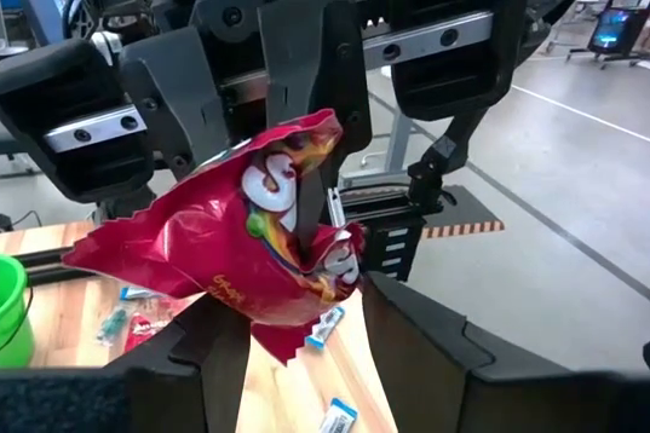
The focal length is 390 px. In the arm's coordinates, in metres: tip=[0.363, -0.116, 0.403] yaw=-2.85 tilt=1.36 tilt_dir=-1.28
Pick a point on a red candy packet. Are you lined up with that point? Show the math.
Red candy packet: pixel (210, 243)
Going straight down, the gripper lands at: (309, 287)
Gap right in the image ~ -0.021 m
Gap up in the image ~ -0.030 m, after correcting for the viewing angle (in raw pixels, the point is above the landing spot)
Image right, in the arm's axes = (cos(yaw), sin(yaw)) = (cos(-2.85), sin(-2.85)) = (-0.958, -0.287)
Image up, in the arm's axes = (-sin(yaw), cos(yaw)) = (0.287, -0.958)
Move = gap right * image right + gap up * image up = -0.021 * (-0.958, -0.287) + (-0.030) * (0.287, -0.958) = (0.012, 0.035) m
Target = tip + move = (0.363, -0.116) + (0.012, 0.035) = (0.375, -0.081) m
Distance to move = sqrt(0.012**2 + 0.035**2) = 0.037 m
Lined up (within 0.02 m)? 0.037 >= 0.02, so no
